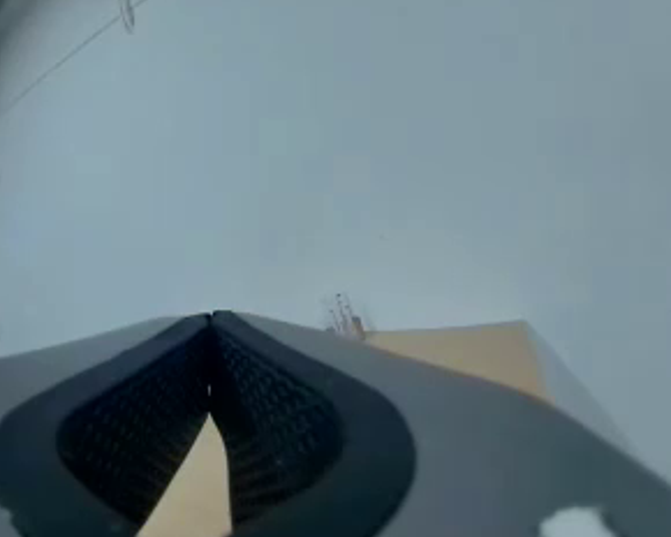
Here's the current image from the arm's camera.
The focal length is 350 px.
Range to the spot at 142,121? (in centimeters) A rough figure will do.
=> The depth is 106 cm.
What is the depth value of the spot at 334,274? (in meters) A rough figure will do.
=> About 0.96 m from the camera.
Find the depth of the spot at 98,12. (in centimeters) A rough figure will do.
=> It's roughly 102 cm from the lens.
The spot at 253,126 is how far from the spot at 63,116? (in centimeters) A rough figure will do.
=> About 111 cm apart.
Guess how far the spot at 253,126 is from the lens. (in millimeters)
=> About 938 mm.
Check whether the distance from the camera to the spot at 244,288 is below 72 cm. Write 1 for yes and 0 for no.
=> 0
